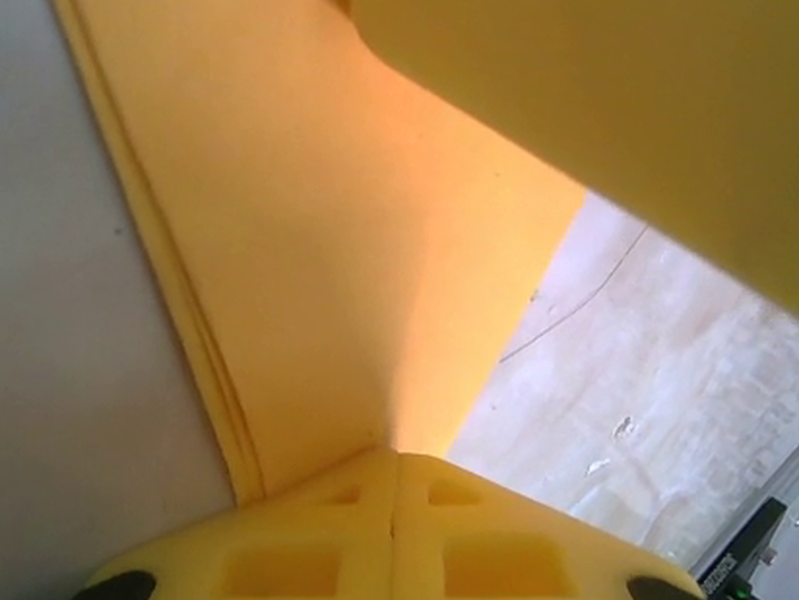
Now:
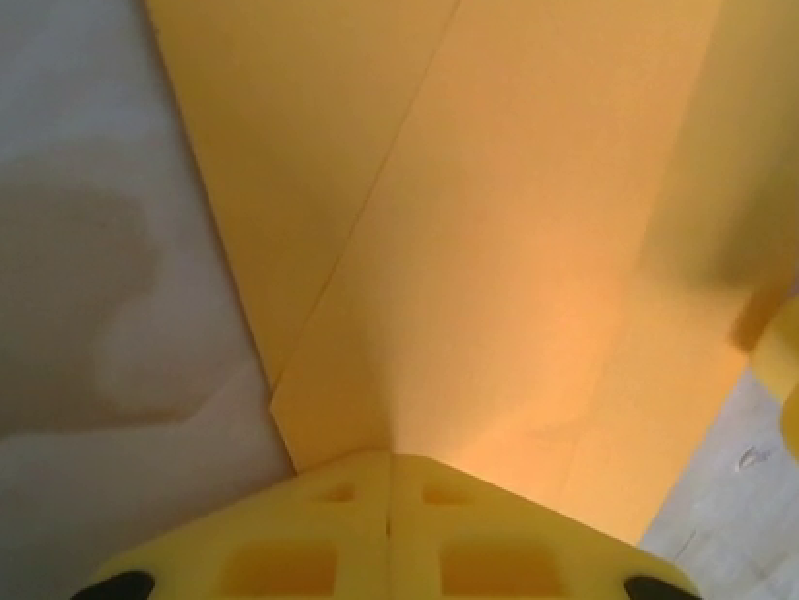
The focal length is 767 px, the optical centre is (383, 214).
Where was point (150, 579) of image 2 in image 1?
on the gripper
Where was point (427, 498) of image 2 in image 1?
on the gripper
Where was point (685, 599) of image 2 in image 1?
on the gripper
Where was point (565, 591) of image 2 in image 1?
on the gripper
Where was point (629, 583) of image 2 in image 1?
on the gripper
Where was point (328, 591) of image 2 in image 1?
on the gripper
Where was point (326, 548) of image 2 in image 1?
on the gripper
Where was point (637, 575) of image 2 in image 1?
on the gripper
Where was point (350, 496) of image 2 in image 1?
on the gripper
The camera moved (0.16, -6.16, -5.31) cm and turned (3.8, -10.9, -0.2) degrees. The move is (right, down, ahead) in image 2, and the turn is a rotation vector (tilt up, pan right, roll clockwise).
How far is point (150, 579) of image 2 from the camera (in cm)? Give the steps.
Match in image 1: it moves with the camera, so can't triangulate
Depth: about 6.3 cm
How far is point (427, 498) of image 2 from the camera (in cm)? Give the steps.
Match in image 1: it moves with the camera, so can't triangulate
Depth: about 8.1 cm
